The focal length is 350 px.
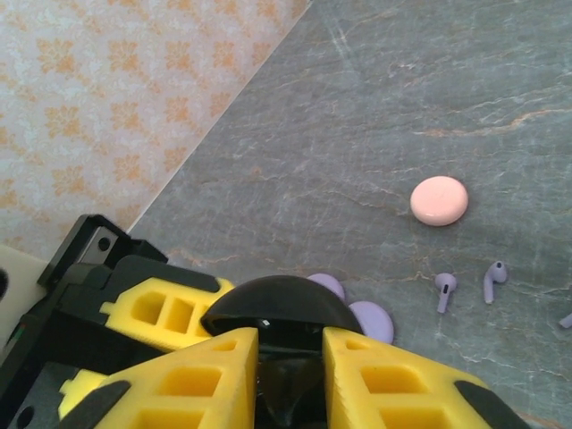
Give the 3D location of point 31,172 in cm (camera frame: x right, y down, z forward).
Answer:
(-39.7, -6.1, 53.3)

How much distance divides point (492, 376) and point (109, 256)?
0.860 feet

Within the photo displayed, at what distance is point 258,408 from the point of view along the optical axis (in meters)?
0.094

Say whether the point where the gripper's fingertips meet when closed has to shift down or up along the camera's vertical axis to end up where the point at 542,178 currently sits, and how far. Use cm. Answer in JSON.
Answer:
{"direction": "up", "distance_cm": 6.4}

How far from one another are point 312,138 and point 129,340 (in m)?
0.378

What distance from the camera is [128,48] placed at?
56.5 centimetres

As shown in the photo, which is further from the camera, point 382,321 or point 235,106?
point 235,106

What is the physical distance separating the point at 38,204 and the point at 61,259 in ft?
1.699

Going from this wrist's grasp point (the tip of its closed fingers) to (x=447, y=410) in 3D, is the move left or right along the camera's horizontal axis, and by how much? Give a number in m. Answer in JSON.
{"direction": "right", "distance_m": 0.025}

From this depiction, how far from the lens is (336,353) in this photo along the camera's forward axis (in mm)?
75

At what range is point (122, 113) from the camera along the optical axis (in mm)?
593

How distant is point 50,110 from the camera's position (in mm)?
524

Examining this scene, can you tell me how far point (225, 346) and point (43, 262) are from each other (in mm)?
104

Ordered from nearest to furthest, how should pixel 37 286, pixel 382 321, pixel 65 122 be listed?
pixel 37 286 → pixel 382 321 → pixel 65 122

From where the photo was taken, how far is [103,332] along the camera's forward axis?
0.132 metres

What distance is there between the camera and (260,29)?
2.335 ft

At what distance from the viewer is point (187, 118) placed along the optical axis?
2.207 feet

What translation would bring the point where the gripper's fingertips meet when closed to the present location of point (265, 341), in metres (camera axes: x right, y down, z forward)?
(-0.007, 0.001, 0.005)

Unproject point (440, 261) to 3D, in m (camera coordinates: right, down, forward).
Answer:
(0.133, 0.044, 0.306)

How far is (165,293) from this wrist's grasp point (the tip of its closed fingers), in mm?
51

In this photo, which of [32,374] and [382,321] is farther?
[382,321]

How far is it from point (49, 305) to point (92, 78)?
0.539 metres

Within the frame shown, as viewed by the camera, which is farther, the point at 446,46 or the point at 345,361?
the point at 446,46

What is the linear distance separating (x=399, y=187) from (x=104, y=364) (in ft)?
1.015

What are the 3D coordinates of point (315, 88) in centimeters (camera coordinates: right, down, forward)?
(3.8, -18.7, 52.7)

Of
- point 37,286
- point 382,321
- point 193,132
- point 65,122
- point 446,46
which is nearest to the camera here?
point 37,286

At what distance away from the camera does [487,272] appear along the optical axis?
276 mm
